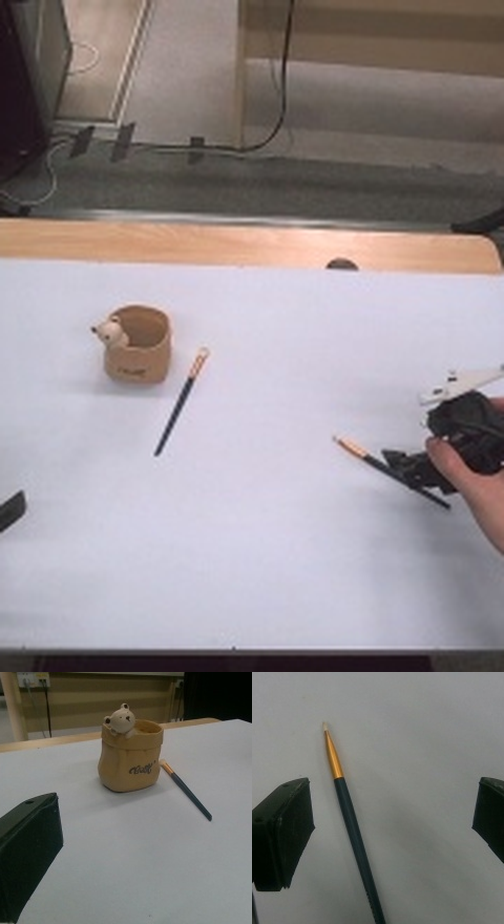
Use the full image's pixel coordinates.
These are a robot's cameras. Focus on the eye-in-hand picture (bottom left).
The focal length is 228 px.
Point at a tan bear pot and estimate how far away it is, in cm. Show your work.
Pixel: (130, 755)
Edge pixels: (126, 792), (134, 714)
Apparent size = √((134 - 126)² + (792 - 714)²) = 78 px
Physical size ≈ 9.4 cm
Distance from the camera = focal length × physical size / apparent size = 228 × 9.4 / 78 = 27.5 cm
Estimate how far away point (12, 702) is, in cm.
161.3
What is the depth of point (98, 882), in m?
0.182
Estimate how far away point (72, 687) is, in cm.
145.0
